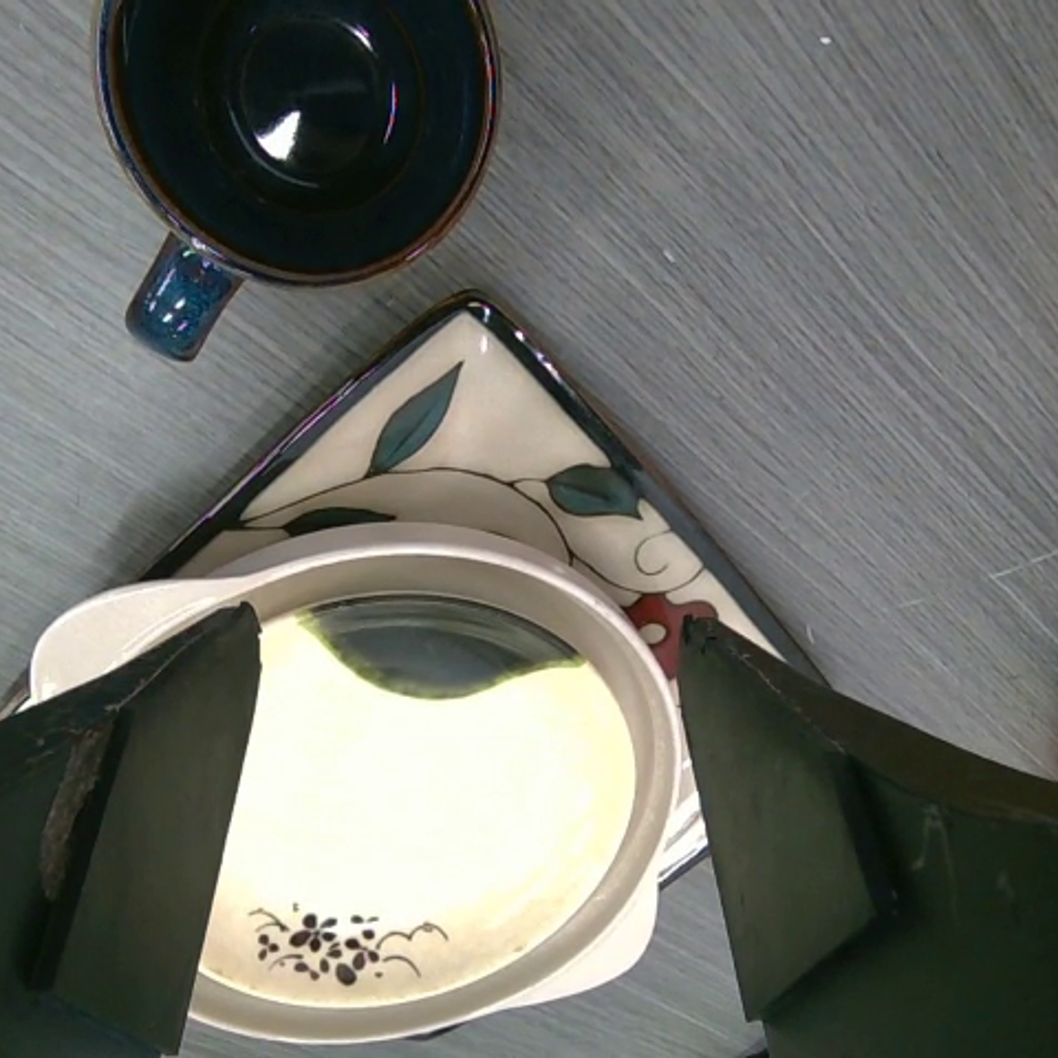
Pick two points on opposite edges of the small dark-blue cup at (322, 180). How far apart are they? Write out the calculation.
True size ≈ 5.6 cm
Edge pixels: (133, 180), (477, 180)
Apparent size = 477 − 133 = 344 px
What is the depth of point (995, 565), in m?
0.300
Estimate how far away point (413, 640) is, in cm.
23.4
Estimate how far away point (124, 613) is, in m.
0.210
